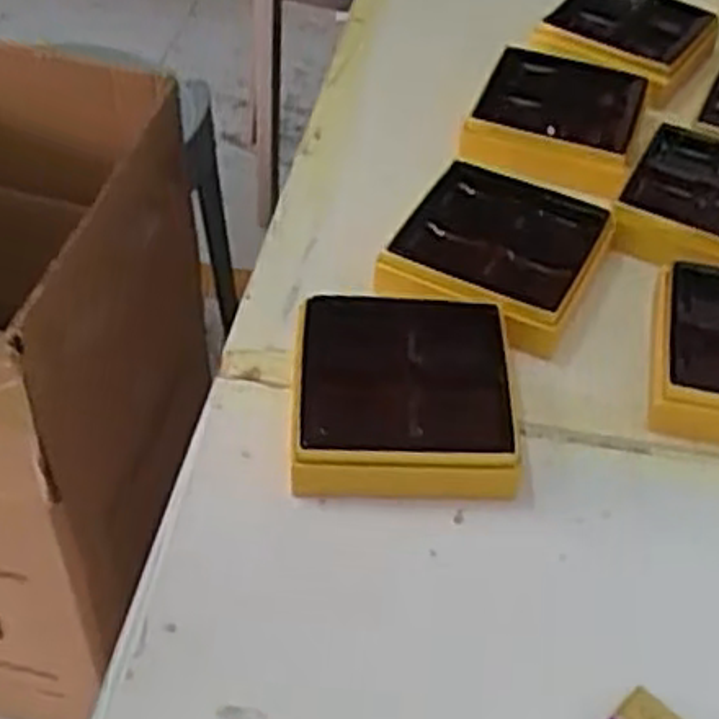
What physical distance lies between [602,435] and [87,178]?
0.71 metres

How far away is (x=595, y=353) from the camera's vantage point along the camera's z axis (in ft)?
1.70

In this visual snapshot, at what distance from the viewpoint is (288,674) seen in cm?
40.0

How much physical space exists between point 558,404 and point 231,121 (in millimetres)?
1792

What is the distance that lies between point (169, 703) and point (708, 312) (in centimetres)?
31.1

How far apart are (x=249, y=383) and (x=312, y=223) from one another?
0.429ft

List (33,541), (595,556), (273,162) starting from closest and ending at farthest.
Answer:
(595,556) → (33,541) → (273,162)

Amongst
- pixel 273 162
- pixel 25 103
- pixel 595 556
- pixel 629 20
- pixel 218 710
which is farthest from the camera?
pixel 273 162

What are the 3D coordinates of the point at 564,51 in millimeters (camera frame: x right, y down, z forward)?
(135, -203, 695)

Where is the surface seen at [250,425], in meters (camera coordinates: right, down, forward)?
(-0.049, 0.030, 0.480)

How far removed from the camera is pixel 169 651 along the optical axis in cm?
40.6

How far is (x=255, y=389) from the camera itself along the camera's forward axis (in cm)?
49.7

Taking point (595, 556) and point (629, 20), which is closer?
point (595, 556)

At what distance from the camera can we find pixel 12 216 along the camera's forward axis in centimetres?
112.0

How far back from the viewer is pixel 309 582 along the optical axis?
0.42m

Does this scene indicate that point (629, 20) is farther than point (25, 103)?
No

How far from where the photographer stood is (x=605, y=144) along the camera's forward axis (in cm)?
61.7

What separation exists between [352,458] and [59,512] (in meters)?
0.48

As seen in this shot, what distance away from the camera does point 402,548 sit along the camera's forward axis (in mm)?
438

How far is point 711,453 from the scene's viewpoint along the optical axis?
481mm

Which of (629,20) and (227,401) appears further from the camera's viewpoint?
(629,20)

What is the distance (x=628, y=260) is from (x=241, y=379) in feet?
0.72

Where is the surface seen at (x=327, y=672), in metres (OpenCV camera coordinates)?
(-0.012, 0.120, 0.400)
